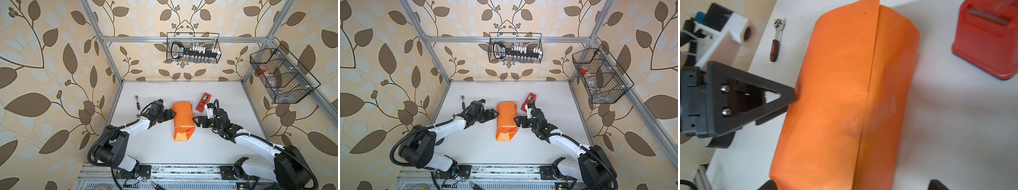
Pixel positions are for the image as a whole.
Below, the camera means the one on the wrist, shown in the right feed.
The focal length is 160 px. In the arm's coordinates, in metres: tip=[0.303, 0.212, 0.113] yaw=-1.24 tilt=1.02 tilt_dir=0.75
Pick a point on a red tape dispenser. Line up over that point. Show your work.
Red tape dispenser: at (1015, 24)
Going straight down, the gripper lands at: (902, 182)
Error right in the picture ≈ 0.110 m
Error up in the picture ≈ 0.093 m
Picture right, in the arm's axes = (cos(yaw), sin(yaw)) = (cos(-1.24), sin(-1.24)) = (0.325, -0.946)
Picture up, in the arm's axes = (-sin(yaw), cos(yaw)) = (0.946, 0.325)
Move = error right * picture right + error up * picture up = 0.110 * (0.325, -0.946) + 0.093 * (0.946, 0.325) = (0.124, -0.074) m
New position = tip + move = (0.303, 0.212) + (0.124, -0.074) = (0.427, 0.138) m
Distance to move = sqrt(0.124^2 + (-0.074)^2) = 0.144 m
Already lined up (within 0.02 m)? 0.144 >= 0.02, so no
